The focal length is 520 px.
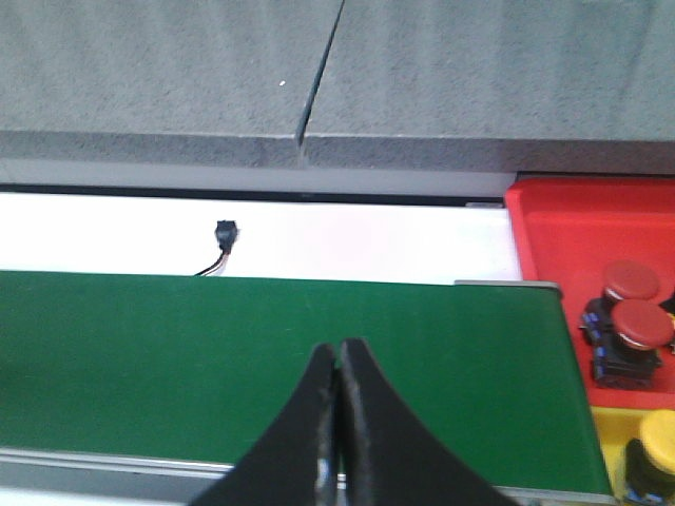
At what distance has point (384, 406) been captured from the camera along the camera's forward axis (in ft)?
0.28

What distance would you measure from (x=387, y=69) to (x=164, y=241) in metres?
0.32

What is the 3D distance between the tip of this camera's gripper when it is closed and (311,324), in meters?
0.27

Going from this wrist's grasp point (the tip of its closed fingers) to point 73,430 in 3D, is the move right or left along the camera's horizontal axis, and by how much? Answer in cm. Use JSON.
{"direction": "left", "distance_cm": 17.0}

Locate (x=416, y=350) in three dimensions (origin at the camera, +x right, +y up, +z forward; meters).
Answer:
(0.056, -0.076, 0.360)

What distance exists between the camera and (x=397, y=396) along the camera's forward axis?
0.09m

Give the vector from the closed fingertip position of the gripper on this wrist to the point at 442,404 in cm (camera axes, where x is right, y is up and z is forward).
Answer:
(6.5, -7.1, 21.3)

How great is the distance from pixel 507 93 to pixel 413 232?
0.18 m

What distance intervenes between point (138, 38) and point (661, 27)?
672 millimetres

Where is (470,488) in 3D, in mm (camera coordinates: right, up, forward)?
(16, -29, 62)

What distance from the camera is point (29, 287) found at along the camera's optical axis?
0.43 metres

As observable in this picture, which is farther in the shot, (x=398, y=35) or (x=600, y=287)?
(x=398, y=35)

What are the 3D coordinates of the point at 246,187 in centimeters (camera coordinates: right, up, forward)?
(-10.1, 6.2, 59.5)

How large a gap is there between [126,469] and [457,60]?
529mm

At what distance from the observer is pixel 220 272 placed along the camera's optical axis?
51.8cm

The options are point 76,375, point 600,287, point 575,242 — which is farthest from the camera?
point 575,242

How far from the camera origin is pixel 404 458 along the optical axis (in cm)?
7.0

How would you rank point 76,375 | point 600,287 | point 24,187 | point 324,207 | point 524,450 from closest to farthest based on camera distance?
point 524,450
point 76,375
point 600,287
point 324,207
point 24,187

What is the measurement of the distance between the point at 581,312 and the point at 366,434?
40.9 centimetres

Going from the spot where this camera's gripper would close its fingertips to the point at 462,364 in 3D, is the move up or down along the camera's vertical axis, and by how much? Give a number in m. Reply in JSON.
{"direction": "down", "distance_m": 0.051}

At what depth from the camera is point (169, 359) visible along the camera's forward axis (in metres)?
0.37

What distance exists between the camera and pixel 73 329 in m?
0.39

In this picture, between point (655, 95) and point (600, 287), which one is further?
point (655, 95)

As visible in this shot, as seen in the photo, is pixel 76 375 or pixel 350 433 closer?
pixel 350 433

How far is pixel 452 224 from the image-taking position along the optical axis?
0.55 m

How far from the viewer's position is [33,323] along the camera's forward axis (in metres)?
0.40

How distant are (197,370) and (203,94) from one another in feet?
1.14
